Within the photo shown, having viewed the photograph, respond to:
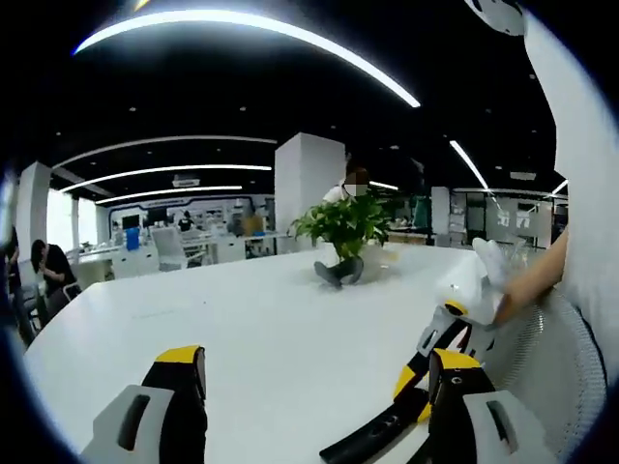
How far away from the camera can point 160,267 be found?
1.728 metres

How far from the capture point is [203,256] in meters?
2.755

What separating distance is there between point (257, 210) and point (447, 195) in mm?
5478

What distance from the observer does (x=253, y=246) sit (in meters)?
3.705

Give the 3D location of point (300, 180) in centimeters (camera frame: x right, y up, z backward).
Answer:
(-31.7, 110.2, -311.9)

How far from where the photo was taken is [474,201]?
14.280ft

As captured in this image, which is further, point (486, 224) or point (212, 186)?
point (212, 186)

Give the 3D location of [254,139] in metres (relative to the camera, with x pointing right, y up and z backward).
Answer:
(-1.237, 2.079, -3.327)

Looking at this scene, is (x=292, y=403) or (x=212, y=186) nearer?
(x=292, y=403)

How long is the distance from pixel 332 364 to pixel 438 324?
0.174m

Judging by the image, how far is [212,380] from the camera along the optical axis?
23.1 cm

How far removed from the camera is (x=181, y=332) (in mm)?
350

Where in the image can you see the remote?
(375,441)

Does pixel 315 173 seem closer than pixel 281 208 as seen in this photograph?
Yes

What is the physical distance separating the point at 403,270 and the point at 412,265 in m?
0.109

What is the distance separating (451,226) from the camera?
495.7cm

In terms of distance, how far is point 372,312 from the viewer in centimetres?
46.1

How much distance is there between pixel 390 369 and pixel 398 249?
1138 millimetres

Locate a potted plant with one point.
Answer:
(346,227)
